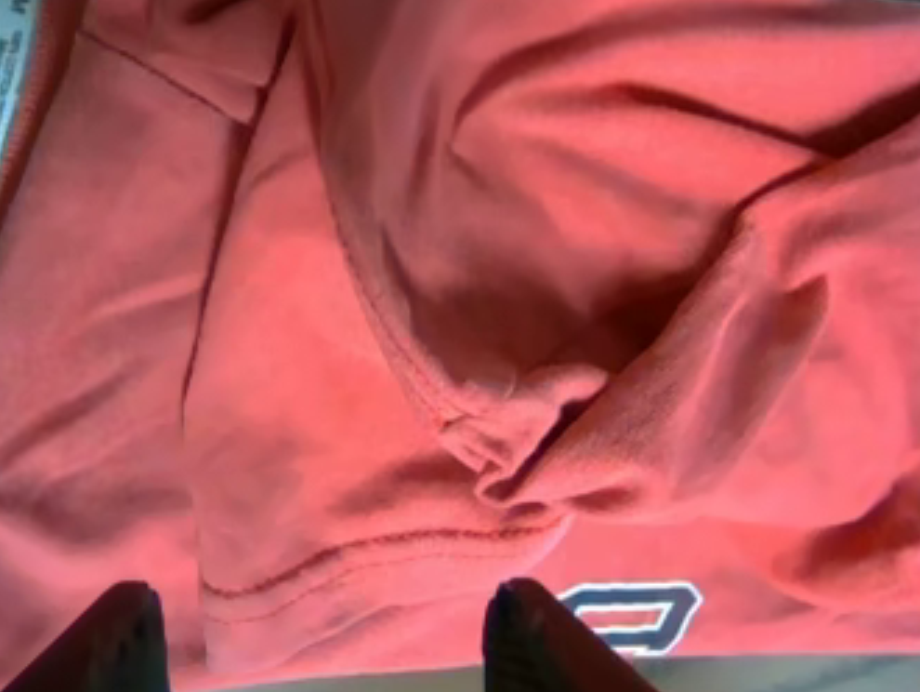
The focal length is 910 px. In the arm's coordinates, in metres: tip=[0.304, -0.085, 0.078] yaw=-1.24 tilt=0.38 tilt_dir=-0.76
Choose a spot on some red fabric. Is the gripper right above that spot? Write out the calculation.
Red fabric: pixel (274, 336)
Going straight down, the gripper lands at: (176, 370)
Offset right in the image ≈ 0.018 m
Offset up in the image ≈ 0.006 m
Image right, in the arm's axes = (cos(yaw), sin(yaw)) = (cos(-1.24), sin(-1.24)) = (0.325, -0.946)
Image up, in the arm's axes = (-sin(yaw), cos(yaw)) = (0.946, 0.325)
Move = offset right × image right + offset up × image up = 0.018 × (0.325, -0.946) + 0.006 × (0.946, 0.325) = (0.012, -0.015) m
New position = tip + move = (0.304, -0.085) + (0.012, -0.015) = (0.316, -0.100) m
Distance to move = √(0.012² + (-0.015)²) = 0.019 m
Lined up (within 0.02 m)? 0.019 < 0.02, so yes
